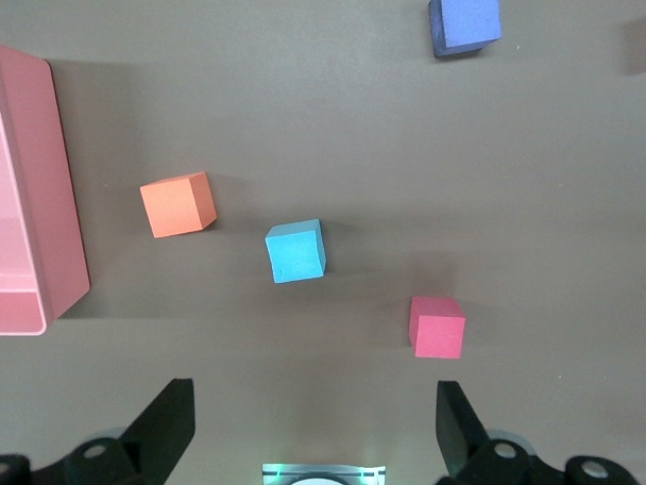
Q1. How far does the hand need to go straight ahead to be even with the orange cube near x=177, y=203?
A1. The orange cube near x=177, y=203: 31.6 cm.

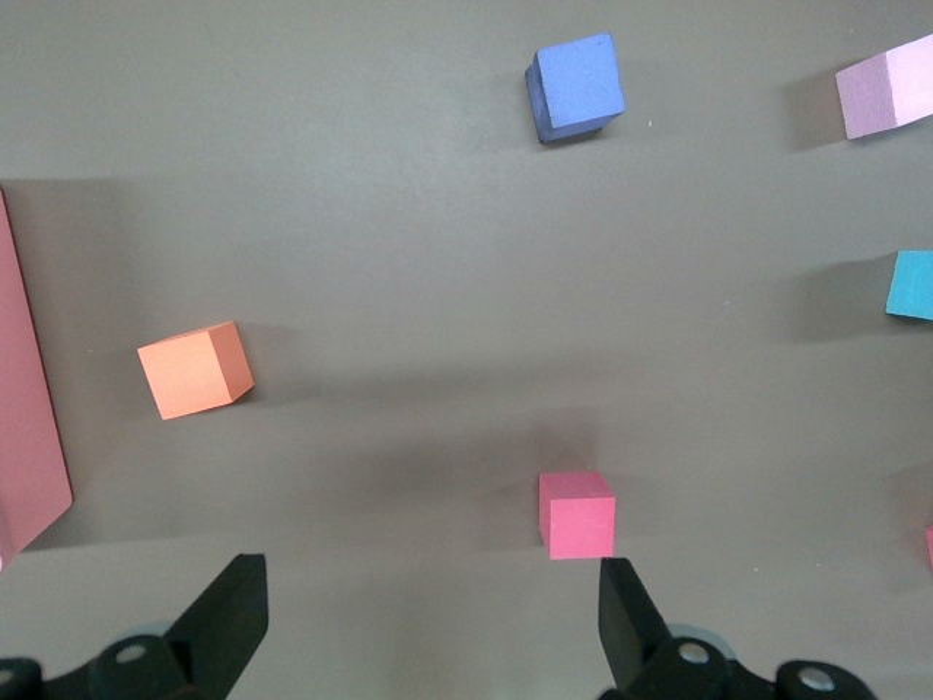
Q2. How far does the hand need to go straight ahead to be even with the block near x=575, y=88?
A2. The block near x=575, y=88: 29.0 cm.

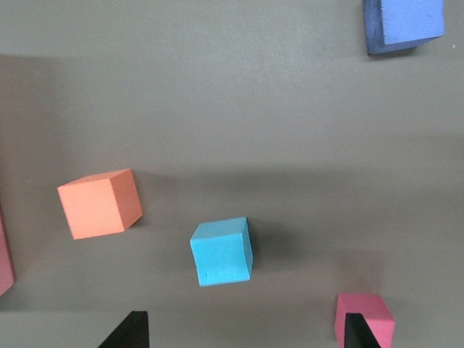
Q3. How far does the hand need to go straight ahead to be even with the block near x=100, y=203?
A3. The block near x=100, y=203: 20.2 cm.

